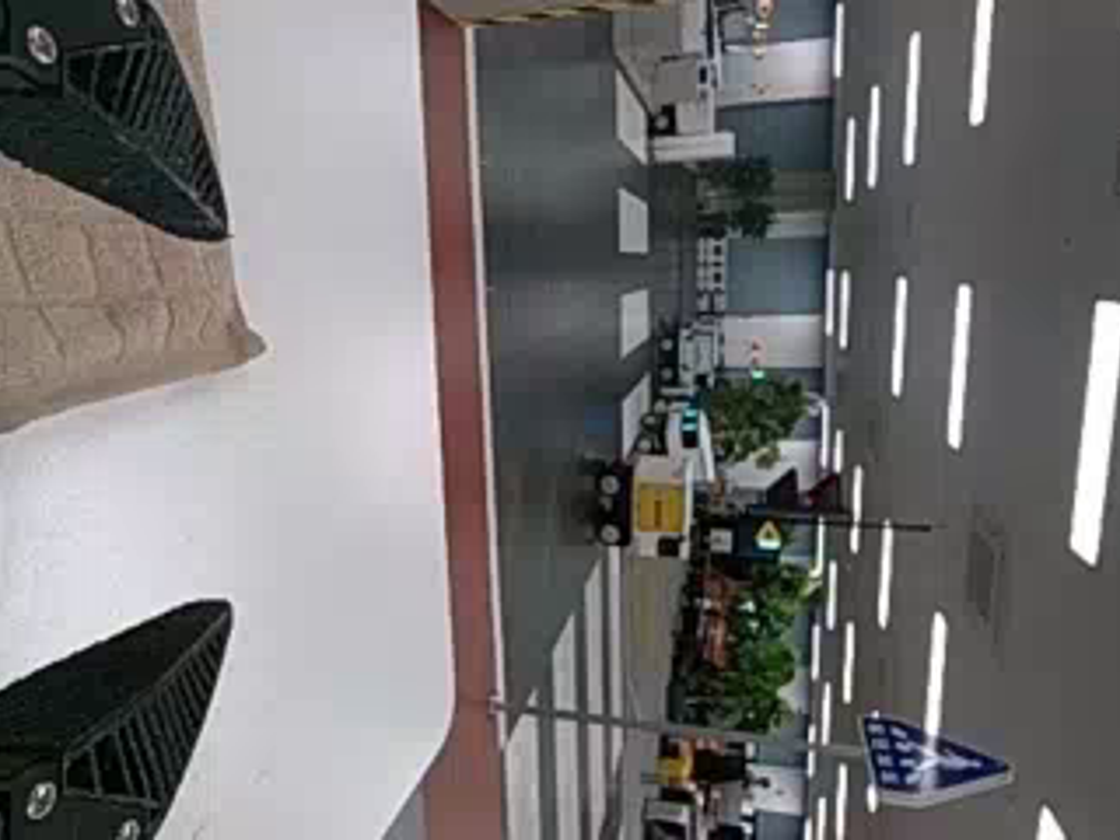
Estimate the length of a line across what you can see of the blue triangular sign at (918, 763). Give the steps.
Real span ≈ 53.7 cm
Endpoints: (869, 763), (1009, 763)
Apparent span = 1009 - 869 = 140 px
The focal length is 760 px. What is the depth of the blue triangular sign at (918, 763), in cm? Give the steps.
Distance from the camera = focal length · real span / apparent span = 760 · 53.7 / 140 = 291.5 cm
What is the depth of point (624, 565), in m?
6.80
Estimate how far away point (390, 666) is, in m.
0.56
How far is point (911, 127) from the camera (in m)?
7.59
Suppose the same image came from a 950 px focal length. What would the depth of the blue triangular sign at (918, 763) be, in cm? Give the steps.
Distance from the camera = focal length · real span / apparent span = 950 · 53.7 / 140 = 364.4 cm
